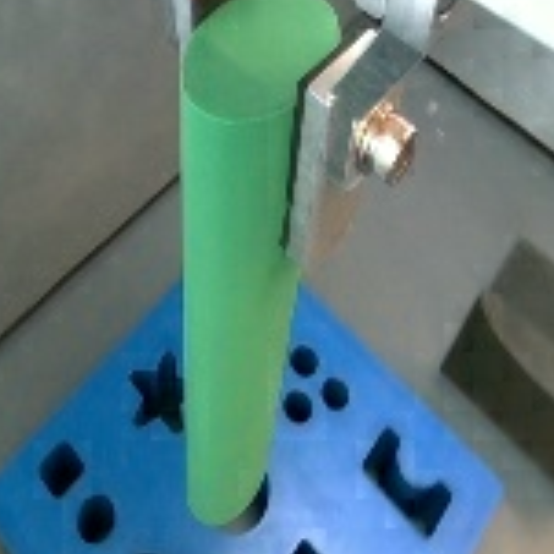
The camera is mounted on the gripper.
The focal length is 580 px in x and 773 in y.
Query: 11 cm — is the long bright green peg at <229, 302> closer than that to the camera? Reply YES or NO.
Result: NO
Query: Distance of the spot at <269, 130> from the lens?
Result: 12.0 cm
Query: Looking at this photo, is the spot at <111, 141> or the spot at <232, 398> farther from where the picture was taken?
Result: the spot at <111, 141>
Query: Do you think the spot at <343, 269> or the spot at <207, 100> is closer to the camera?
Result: the spot at <207, 100>
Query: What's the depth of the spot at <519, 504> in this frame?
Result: 41.7 cm
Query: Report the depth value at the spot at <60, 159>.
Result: 44.0 cm
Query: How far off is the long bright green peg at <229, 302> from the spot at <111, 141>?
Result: 35.3 cm
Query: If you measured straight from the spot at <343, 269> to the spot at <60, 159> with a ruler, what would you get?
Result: 24.0 cm
